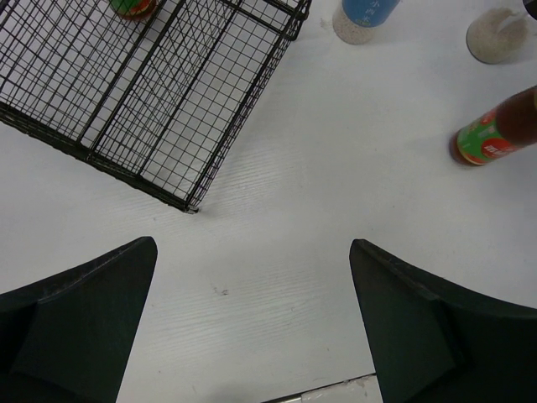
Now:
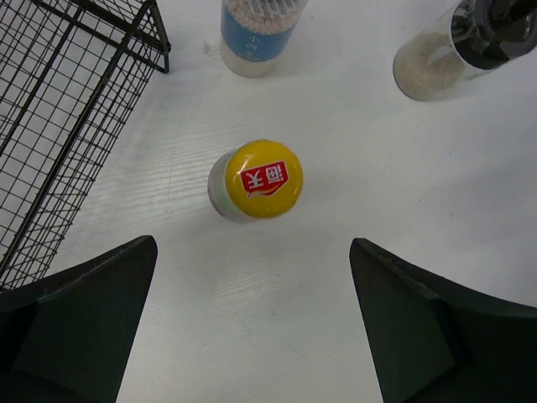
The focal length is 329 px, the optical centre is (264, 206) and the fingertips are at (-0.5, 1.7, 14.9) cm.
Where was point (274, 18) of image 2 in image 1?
out of view
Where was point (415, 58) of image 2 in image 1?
[487, 27]
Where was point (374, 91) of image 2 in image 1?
[451, 56]
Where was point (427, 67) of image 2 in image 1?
[497, 34]
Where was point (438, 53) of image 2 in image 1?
[506, 21]
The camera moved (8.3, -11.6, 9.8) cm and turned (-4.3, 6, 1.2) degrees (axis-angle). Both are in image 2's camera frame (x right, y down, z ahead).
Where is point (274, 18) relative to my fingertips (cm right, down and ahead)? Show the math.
Match in image 1: out of view, so can't triangulate
Estimated depth ≈ 21.3 cm
Right of the camera ≈ 0.6 cm
Down from the camera ≈ -12.4 cm
From the fingertips = (right, down, depth) - fingertips = (0.6, -12.4, 21.3) - (-0.5, 1.7, 14.9) = (1.1, -14.1, 6.4) cm
If I closed now, would that point be between the fingertips? no
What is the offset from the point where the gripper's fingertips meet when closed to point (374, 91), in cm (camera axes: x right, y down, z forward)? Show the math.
Match in image 1: (451, 56)
Lens distortion: small
Without the rotation = (451, 56) rotated by (4.3, -6, -1.2) degrees = (410, 30)
Parallax in y = 30 - 91 = -61 px
Pixels from centre = 30 - 206 = -176 px
Depth = (focal length * move down - pixels from centre * move ahead) / parallax = (329 * (-11.6) - (-176) * 9.8) / (-61) = (-3816.4 - (-1724.8)) / (-61) = -2091.6 / (-61) = 34.3 cm
Right of the camera = (x - centre x) * depth / focal length = (374 - 264) * 34.3 / 329 = 11.5 cm
Down from the camera = (y - centre y) * depth / focal length = (91 - 206) * 34.3 / 329 = -12.0 cm
From the fingertips = (right, down, depth) - fingertips = (11.5, -12.0, 34.3) - (-0.5, 1.7, 14.9) = (12.0, -13.7, 19.4) cm
If I closed now, would that point be between the fingertips? no
